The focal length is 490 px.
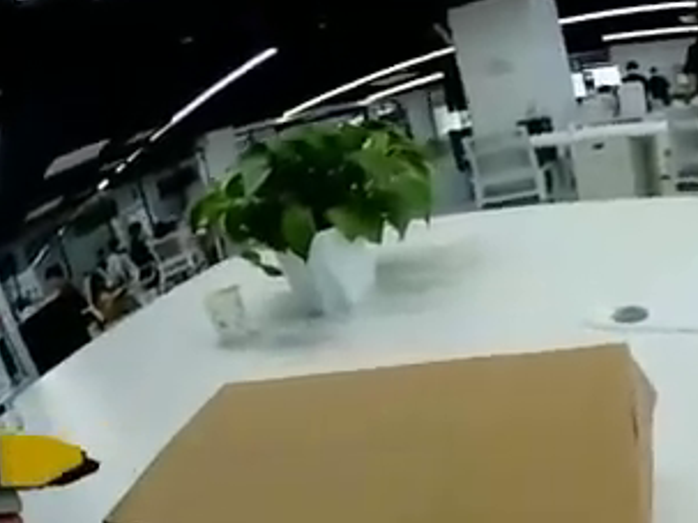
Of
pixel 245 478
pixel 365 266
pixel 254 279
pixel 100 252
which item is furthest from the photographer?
pixel 100 252

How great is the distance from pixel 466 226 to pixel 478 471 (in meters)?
0.929

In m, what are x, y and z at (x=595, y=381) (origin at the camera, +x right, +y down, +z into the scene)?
(0.118, 0.056, 0.208)

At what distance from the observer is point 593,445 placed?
0.166 meters

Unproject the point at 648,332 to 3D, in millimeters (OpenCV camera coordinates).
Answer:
(278, 60, 391)

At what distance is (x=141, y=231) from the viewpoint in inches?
228.59

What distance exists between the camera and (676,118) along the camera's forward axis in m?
2.400

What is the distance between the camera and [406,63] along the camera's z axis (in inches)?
232.16

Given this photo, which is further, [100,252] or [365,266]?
[100,252]

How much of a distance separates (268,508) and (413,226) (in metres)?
1.081

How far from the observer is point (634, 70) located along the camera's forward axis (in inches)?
205.57

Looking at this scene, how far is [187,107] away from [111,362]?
5.563 m

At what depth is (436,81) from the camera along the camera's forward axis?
5866mm

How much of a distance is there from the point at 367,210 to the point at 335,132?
12.9 cm

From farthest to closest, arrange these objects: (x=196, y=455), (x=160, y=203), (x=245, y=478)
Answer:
(x=160, y=203), (x=196, y=455), (x=245, y=478)

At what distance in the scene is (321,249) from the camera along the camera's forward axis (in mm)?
726

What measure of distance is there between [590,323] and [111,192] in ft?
21.370

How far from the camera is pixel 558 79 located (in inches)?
201.88

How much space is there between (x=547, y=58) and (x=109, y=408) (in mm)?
5701

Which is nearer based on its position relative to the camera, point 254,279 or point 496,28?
point 254,279

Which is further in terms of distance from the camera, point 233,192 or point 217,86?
point 217,86

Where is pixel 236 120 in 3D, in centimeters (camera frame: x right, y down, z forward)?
(-162.1, -194.5, 644.2)

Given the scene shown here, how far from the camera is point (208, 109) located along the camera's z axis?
631.9cm
